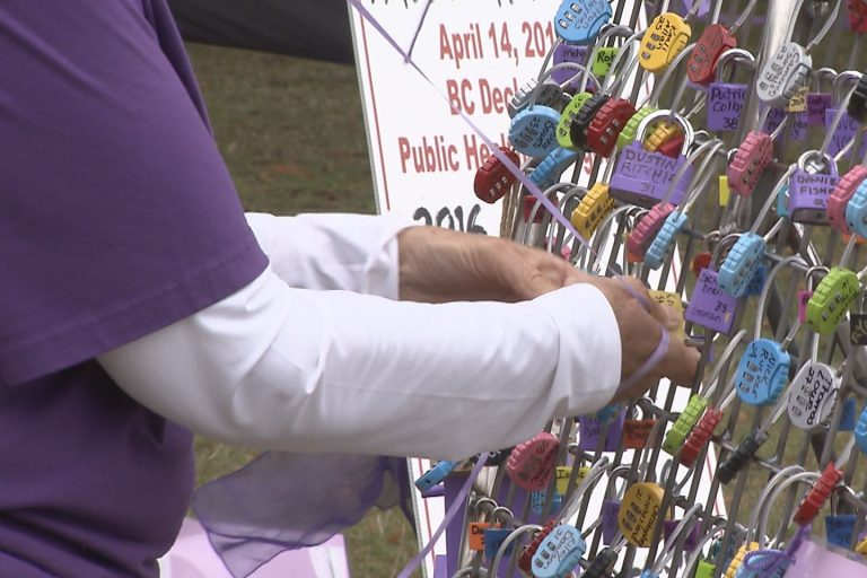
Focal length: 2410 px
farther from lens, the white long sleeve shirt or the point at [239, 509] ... point at [239, 509]
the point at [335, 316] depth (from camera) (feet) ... 5
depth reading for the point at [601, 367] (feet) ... 5
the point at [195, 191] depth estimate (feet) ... 4
